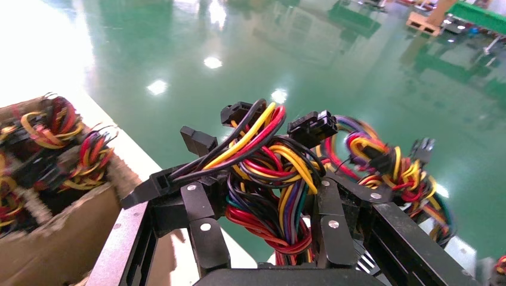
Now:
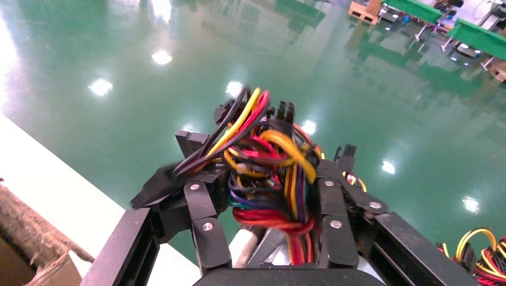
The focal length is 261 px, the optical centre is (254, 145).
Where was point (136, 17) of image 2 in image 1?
[196, 24]
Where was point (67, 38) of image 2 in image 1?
[136, 42]
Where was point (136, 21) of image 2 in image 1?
[196, 28]
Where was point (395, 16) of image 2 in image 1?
[461, 28]
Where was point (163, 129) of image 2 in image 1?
[212, 129]
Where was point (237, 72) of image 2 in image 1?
[285, 80]
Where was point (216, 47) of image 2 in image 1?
[268, 55]
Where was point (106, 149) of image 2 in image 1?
[161, 143]
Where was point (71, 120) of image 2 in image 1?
[135, 114]
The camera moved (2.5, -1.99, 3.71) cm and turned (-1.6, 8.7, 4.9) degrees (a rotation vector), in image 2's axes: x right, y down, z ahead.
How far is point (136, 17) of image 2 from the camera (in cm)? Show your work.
Match in image 1: (196, 24)
Lens distortion: small
With the camera's turn undone = (196, 24) rotated by (1.6, -8.7, -4.9) degrees = (140, 16)
Parallax in x = 140 - 136 = 4 px, too small to triangulate
Depth by eye ≈ 238.1 cm
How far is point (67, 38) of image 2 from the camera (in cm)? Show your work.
Match in image 1: (136, 42)
Lens distortion: small
With the camera's turn undone = (136, 42) rotated by (1.6, -8.7, -4.9) degrees = (73, 37)
Parallax in x = 73 - 67 = 6 px, too small to triangulate
Depth by eye ≈ 191.8 cm
